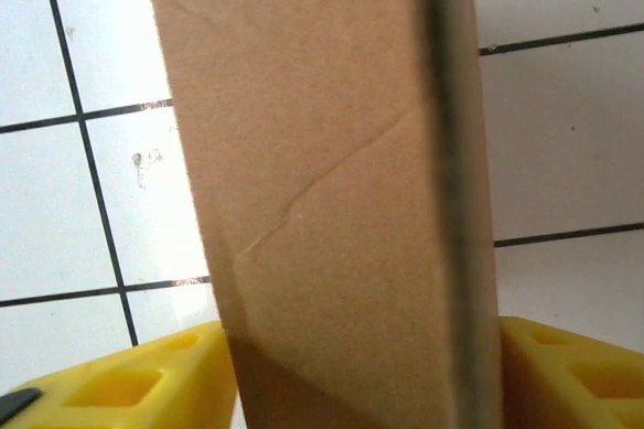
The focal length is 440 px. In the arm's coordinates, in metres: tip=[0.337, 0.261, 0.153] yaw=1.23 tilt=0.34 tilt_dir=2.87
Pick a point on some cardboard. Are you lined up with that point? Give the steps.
Cardboard: at (290, 13)
Where the gripper would land: (362, 341)
Error right in the picture ≈ -0.008 m
Error up in the picture ≈ 0.062 m
Picture right, in the arm's axes = (cos(yaw), sin(yaw)) = (cos(1.23), sin(1.23)) = (0.334, 0.942)
Picture up, in the arm's axes = (-sin(yaw), cos(yaw)) = (-0.942, 0.334)
Move = error right × picture right + error up × picture up = -0.008 × (0.334, 0.942) + 0.062 × (-0.942, 0.334) = (-0.061, 0.013) m
New position = tip + move = (0.337, 0.261) + (-0.061, 0.013) = (0.276, 0.274) m
Distance to move = √((-0.061)² + 0.013²) = 0.062 m
Lined up (within 0.02 m)? 0.062 ≥ 0.02, so no
